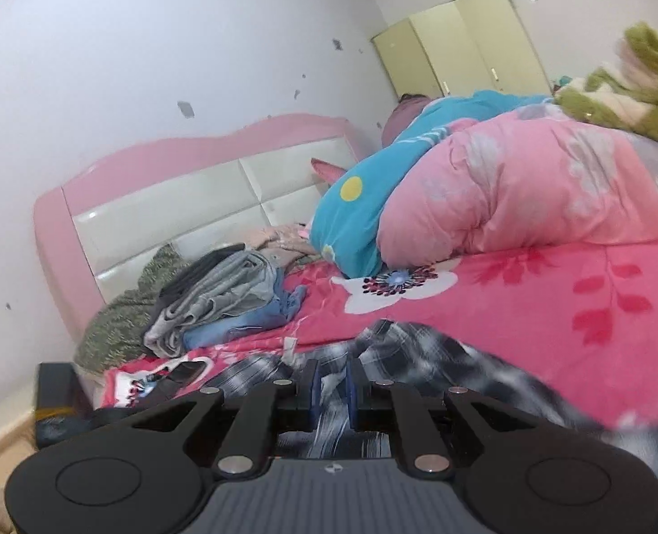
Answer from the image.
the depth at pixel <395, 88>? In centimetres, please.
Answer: 221.8 centimetres
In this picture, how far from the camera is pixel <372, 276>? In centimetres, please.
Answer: 63.8 centimetres
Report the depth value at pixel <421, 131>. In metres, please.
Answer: 0.904 metres
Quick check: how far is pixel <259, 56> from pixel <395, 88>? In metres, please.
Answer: 1.180 metres
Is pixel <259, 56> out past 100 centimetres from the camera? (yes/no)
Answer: yes
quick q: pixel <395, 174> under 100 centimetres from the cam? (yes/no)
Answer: yes
